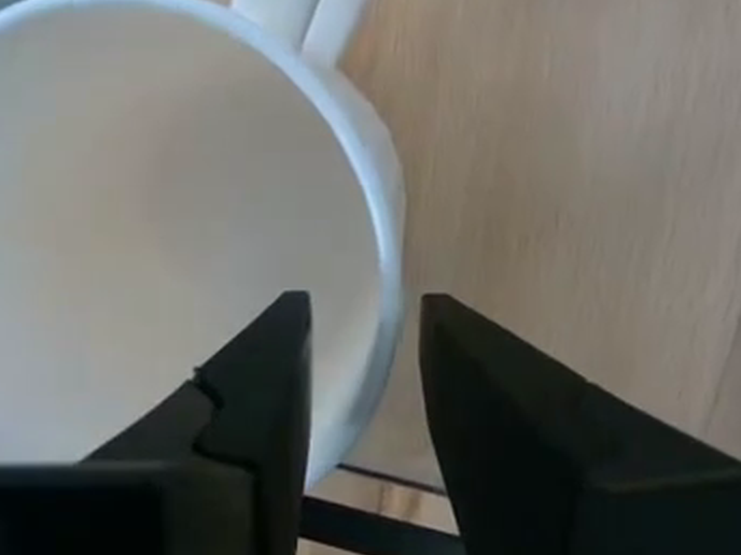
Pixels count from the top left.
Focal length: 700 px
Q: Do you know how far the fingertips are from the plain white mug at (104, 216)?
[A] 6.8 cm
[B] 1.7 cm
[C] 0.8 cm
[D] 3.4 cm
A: [A]
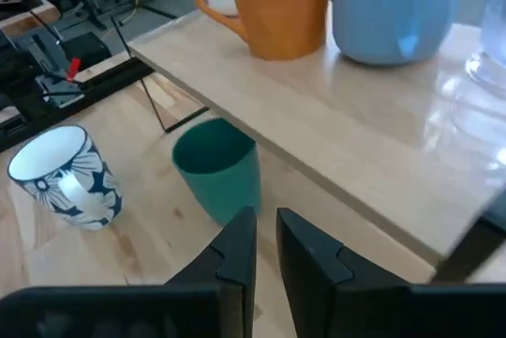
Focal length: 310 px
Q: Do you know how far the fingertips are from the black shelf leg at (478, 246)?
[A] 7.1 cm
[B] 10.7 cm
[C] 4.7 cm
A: [A]
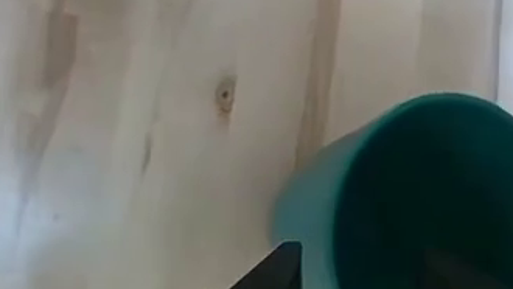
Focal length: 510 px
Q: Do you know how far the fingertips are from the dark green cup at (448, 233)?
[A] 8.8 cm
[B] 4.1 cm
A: [A]
